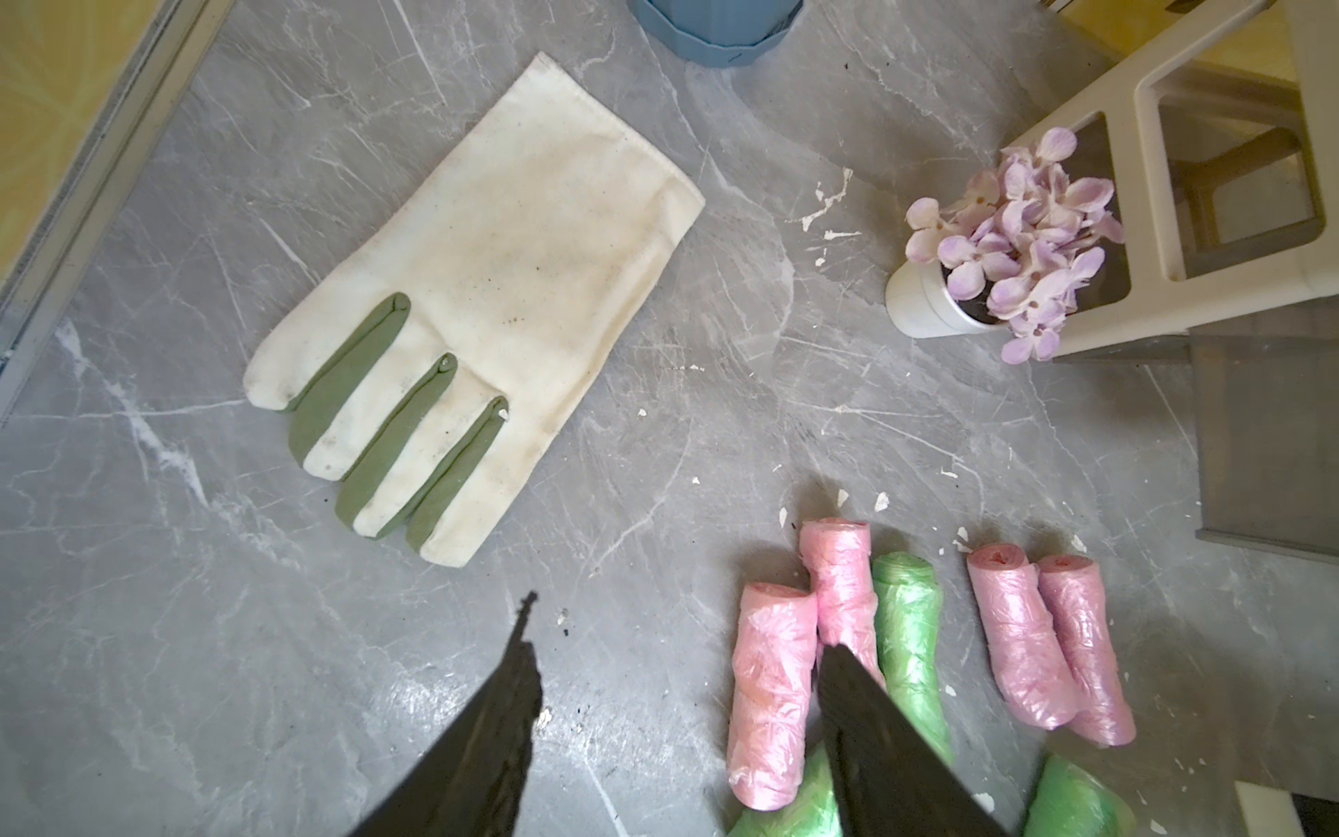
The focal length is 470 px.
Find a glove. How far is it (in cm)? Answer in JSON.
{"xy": [434, 361], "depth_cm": 24.5}
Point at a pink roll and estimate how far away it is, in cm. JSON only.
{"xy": [1029, 667], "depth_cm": 28.7}
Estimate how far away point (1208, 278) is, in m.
0.241
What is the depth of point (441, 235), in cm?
25.4
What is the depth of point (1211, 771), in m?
0.346
